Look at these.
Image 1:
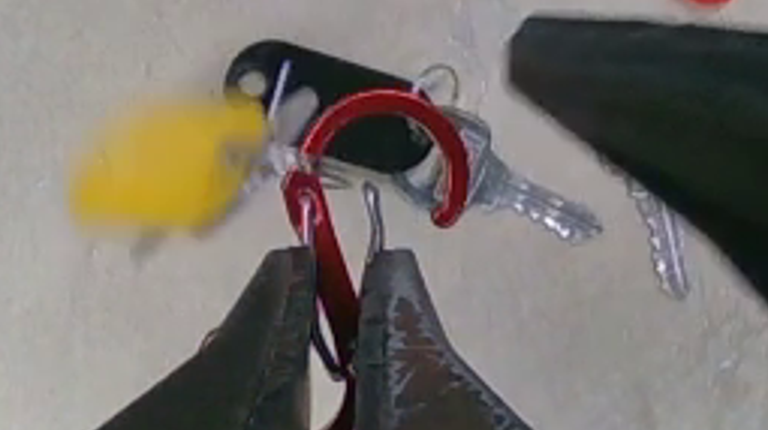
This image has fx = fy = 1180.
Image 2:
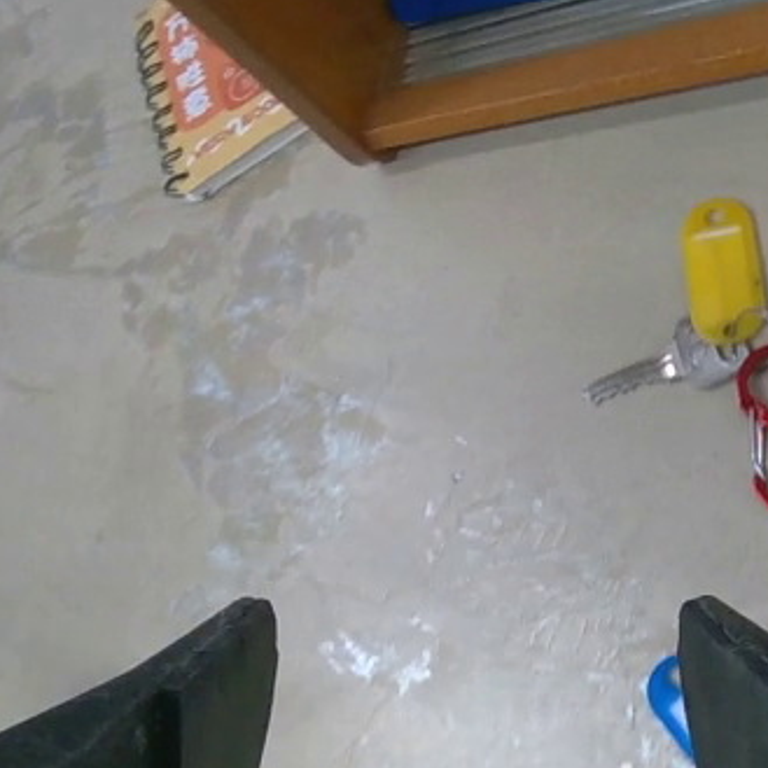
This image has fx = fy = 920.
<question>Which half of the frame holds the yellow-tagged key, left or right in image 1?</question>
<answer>left</answer>
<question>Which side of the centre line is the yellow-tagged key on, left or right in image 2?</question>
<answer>right</answer>
